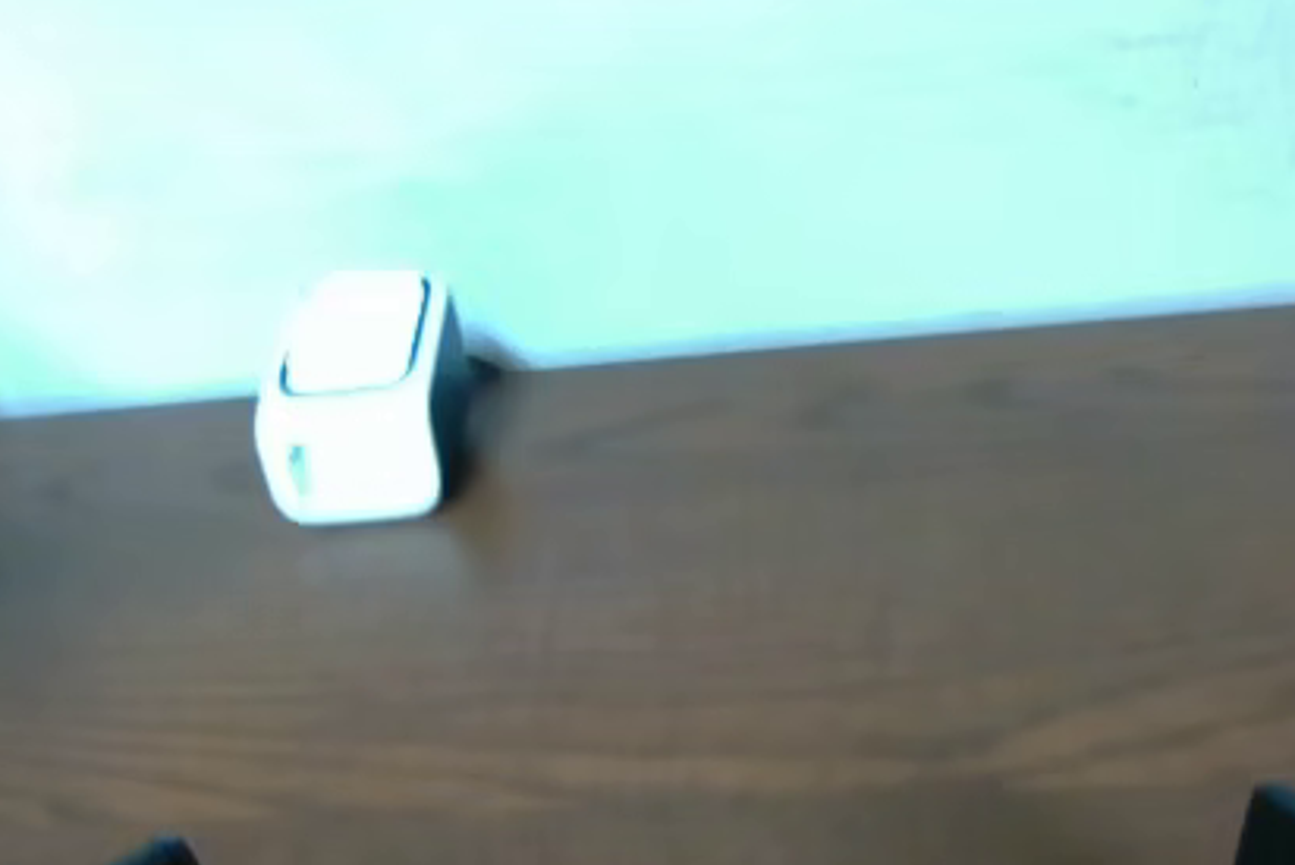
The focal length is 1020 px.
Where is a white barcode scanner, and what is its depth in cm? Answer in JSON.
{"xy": [363, 413], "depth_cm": 49.2}
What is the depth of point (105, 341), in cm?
63.9
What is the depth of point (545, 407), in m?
0.592
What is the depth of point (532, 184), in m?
0.564
